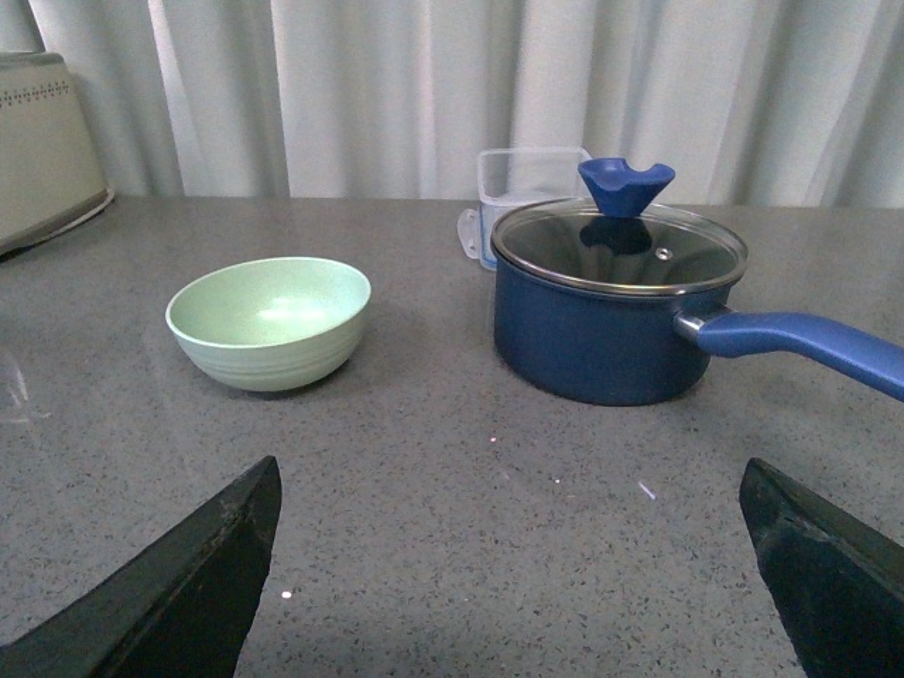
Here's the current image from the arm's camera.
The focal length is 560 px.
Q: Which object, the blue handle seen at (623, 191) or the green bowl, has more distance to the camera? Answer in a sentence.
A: The green bowl is the more distant one.
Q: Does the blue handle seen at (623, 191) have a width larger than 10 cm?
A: Nope.
